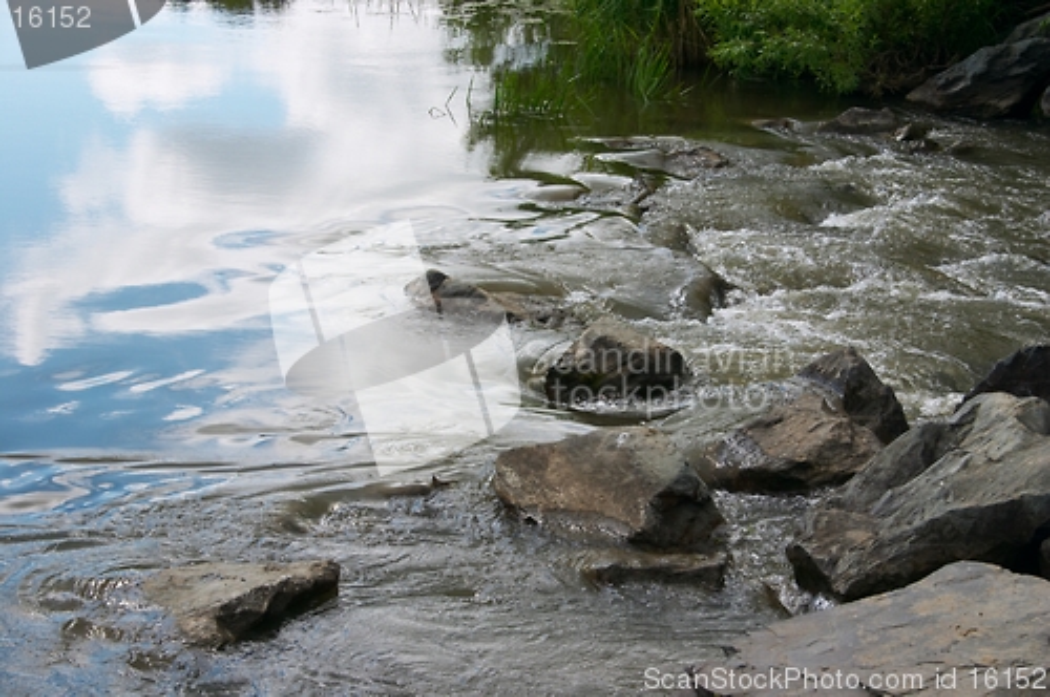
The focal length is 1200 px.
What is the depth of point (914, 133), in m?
10.609
